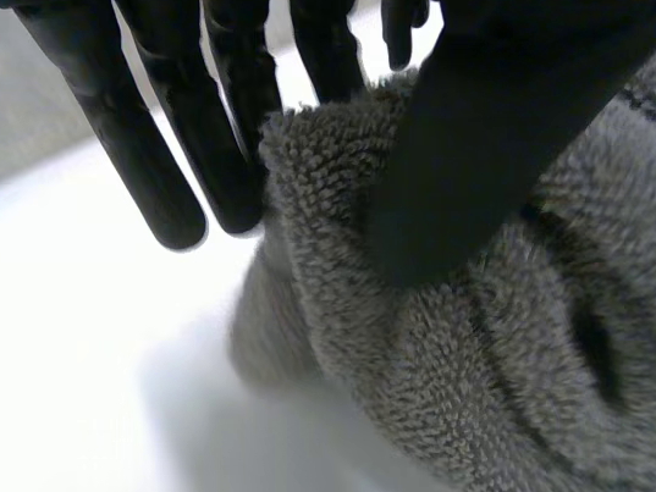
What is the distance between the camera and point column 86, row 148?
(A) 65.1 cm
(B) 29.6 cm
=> (A)
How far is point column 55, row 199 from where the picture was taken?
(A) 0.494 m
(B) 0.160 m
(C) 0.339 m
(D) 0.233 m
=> (A)
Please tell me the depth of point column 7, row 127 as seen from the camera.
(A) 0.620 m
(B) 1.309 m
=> (A)
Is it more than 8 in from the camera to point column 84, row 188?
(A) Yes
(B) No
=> (A)
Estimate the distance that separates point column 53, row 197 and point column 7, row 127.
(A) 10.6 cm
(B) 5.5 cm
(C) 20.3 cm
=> (C)
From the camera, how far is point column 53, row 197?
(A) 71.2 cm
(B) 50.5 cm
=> (B)
